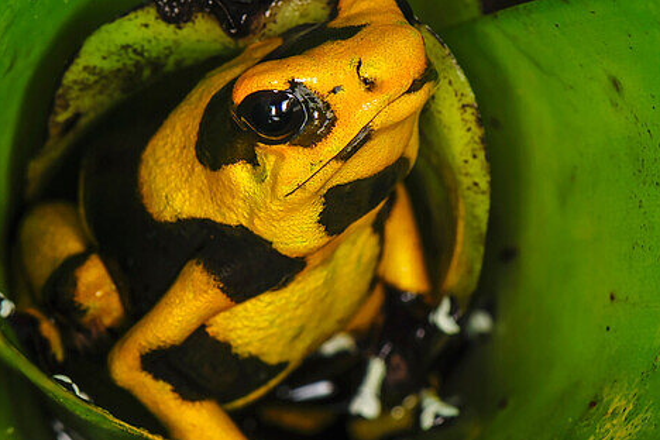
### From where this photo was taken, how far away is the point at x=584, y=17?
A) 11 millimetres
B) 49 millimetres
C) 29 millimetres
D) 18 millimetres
B

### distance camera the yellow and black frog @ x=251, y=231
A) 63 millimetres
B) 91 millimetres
A

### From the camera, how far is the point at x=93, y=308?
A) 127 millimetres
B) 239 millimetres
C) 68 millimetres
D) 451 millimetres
C

